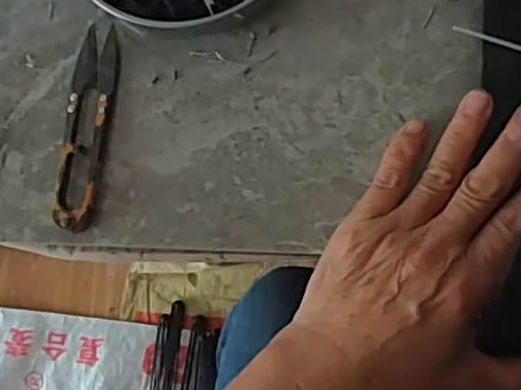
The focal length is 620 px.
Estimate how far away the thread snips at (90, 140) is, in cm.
34.5
